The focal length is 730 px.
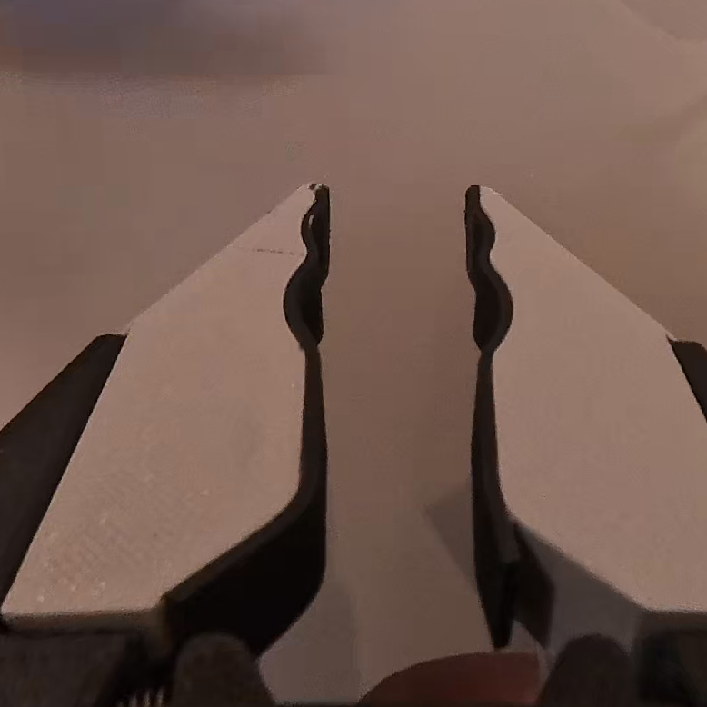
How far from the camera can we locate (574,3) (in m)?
0.353

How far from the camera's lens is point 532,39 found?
1.107 ft

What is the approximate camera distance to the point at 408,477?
0.753 ft

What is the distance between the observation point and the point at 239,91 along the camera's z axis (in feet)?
1.051

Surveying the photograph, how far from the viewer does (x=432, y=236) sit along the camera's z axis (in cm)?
27.7

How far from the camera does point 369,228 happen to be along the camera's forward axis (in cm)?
27.9

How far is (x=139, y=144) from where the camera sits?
30.5 cm
